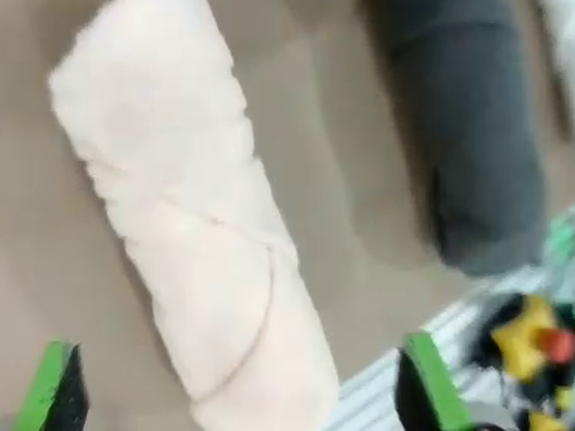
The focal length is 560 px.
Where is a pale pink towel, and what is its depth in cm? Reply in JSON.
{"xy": [196, 210], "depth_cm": 22.1}
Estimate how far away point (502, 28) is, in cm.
28.2
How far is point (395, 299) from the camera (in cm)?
36.8
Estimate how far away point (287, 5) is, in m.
0.303
